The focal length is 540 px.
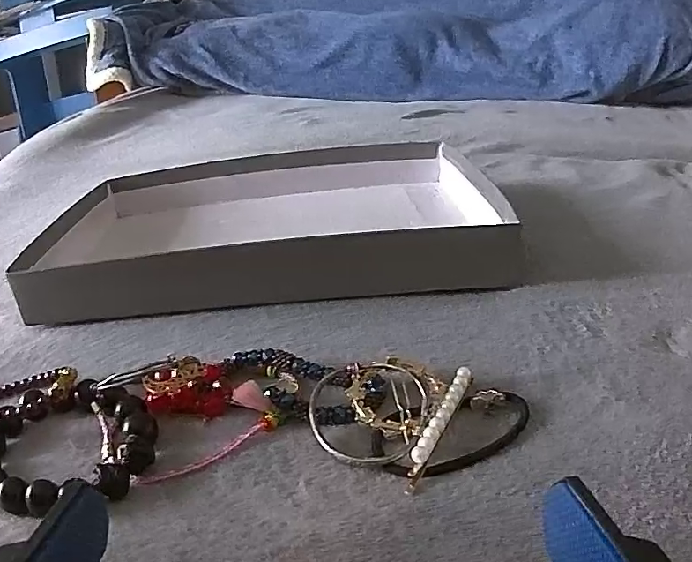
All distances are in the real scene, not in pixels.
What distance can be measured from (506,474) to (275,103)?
91.9cm

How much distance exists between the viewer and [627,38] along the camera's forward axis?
87.5cm

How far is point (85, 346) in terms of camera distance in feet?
0.876

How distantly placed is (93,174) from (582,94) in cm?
85.6

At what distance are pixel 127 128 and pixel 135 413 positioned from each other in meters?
0.788

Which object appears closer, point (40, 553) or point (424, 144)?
point (40, 553)

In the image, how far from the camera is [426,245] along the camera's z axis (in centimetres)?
27.8

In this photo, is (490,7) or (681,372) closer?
(681,372)

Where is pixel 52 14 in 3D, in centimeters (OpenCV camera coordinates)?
(-89.7, -86.5, 137.9)

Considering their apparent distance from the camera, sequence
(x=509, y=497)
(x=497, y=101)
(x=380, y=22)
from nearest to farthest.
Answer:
(x=509, y=497)
(x=497, y=101)
(x=380, y=22)

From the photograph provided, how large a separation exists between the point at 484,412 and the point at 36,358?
0.755 ft

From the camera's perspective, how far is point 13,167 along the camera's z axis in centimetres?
67.3

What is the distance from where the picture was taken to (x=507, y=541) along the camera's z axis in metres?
0.147

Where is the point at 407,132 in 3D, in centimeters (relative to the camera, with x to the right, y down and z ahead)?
(7.8, -18.6, 66.2)

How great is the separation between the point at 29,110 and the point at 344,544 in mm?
2169

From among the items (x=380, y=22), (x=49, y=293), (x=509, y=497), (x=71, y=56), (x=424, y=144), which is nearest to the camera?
(x=509, y=497)

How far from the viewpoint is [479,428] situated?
0.642 feet

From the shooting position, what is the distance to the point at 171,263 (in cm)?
27.2

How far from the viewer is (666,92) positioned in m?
0.897

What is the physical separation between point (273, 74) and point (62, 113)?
1273 mm

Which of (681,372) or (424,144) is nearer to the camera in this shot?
(681,372)

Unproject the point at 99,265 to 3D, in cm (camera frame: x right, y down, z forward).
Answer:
(-13.1, -1.1, 27.0)

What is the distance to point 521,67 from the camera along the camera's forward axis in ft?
3.220
